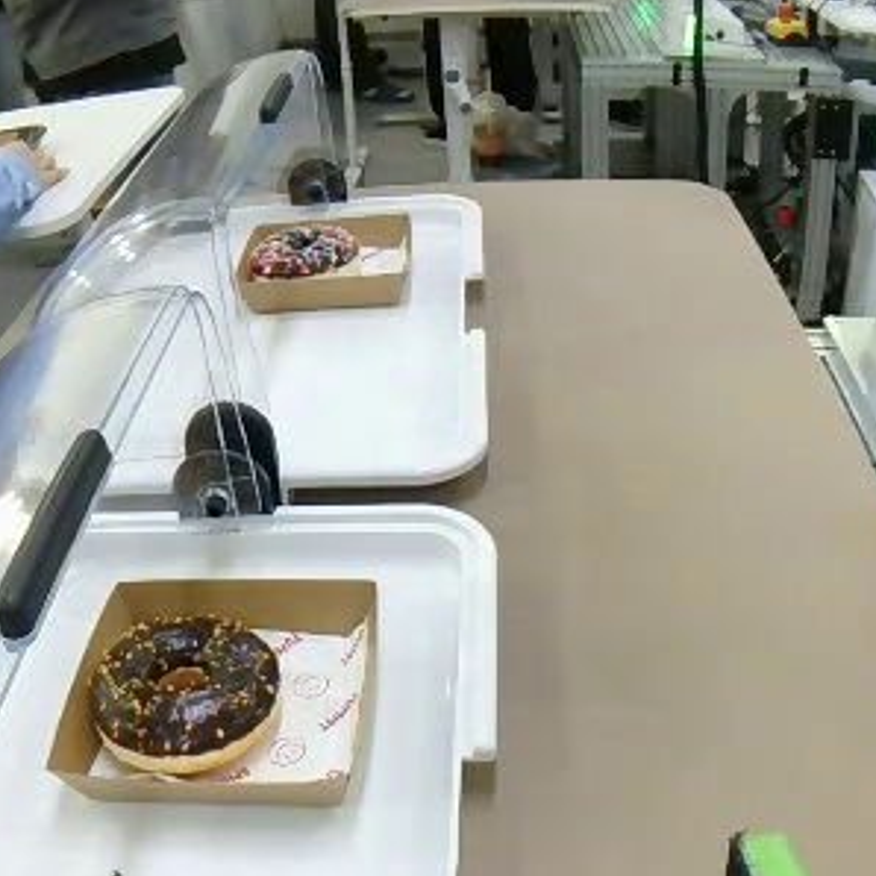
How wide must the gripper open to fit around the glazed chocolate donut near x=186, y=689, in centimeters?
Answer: Looks like 8.8 cm.
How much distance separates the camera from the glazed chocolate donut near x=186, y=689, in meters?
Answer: 0.505 m from the camera.
